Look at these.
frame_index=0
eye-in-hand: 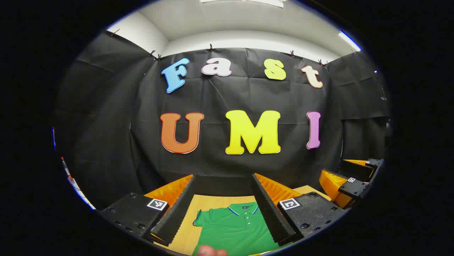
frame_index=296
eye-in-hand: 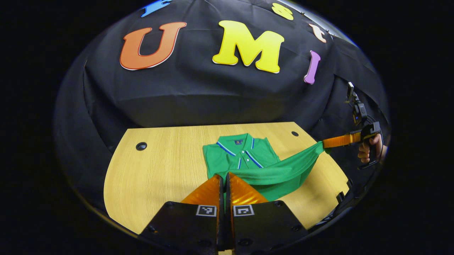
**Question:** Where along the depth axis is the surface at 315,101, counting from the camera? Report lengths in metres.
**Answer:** 0.648

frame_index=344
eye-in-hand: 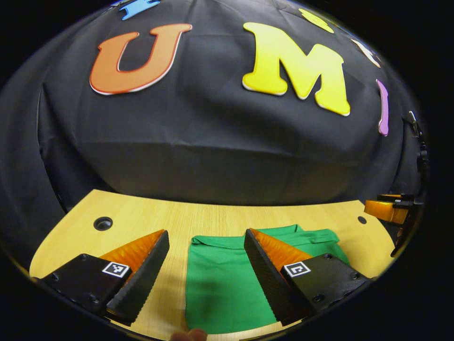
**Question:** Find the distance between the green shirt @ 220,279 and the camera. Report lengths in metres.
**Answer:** 0.190

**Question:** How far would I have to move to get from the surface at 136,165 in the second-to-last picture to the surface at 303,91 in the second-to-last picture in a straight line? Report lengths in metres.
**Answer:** 0.967

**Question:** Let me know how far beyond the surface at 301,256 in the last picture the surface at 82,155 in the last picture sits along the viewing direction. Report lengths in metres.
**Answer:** 0.209

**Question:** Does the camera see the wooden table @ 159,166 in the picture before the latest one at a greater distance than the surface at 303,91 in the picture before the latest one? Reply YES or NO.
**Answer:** NO.

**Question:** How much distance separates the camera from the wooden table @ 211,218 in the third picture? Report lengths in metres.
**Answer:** 0.346

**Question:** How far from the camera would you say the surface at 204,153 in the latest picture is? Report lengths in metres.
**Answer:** 0.344

